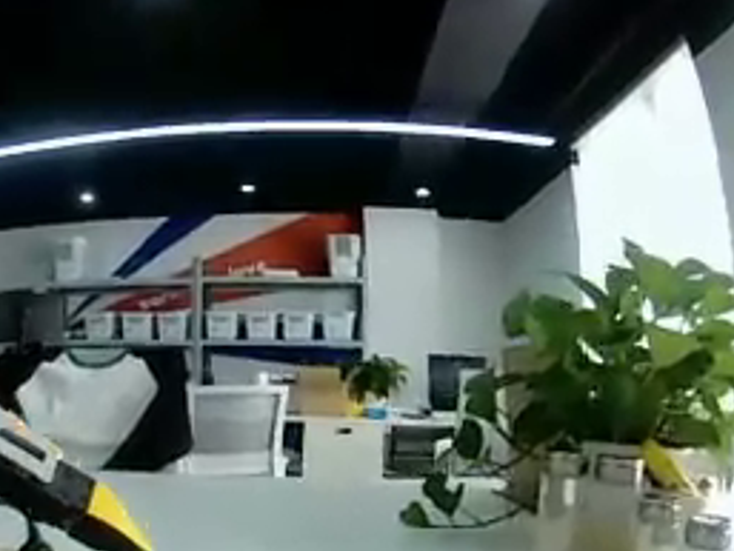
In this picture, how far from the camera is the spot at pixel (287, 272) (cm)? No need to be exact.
521

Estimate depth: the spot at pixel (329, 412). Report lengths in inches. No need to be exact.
115

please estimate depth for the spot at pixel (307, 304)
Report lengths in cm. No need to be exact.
519

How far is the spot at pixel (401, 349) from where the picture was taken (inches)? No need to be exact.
202

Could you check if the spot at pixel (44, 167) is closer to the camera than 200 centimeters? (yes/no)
No.

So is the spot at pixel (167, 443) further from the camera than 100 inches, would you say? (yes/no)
No.

